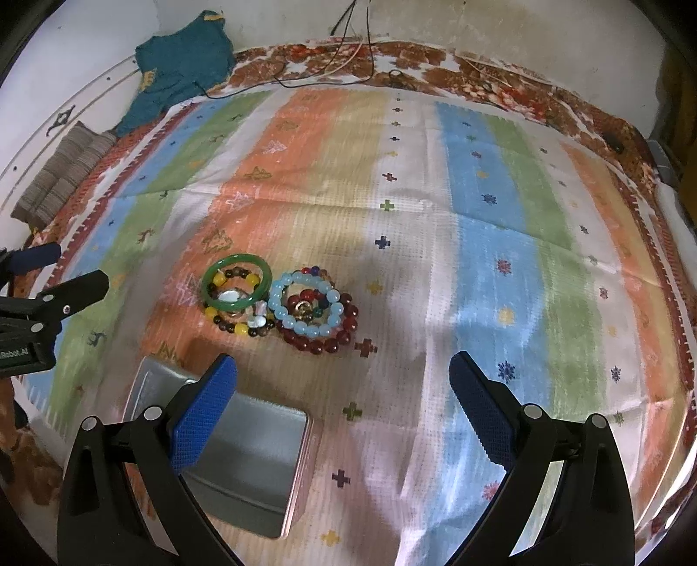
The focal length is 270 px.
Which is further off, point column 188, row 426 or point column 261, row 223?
Point column 261, row 223 is farther.
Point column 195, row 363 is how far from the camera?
The depth is 0.221 m.
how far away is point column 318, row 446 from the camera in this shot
Around 0.182 m.
